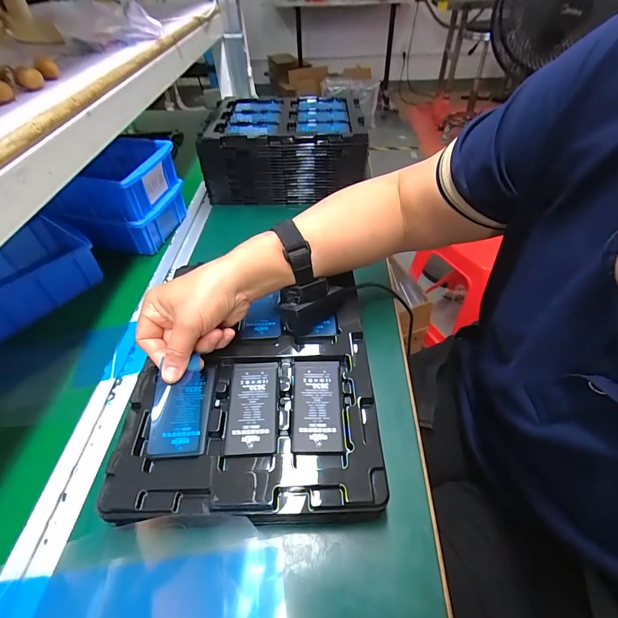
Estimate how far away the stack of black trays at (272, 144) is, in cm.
65.7
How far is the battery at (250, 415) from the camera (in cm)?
31.4
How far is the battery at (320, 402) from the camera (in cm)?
31.5
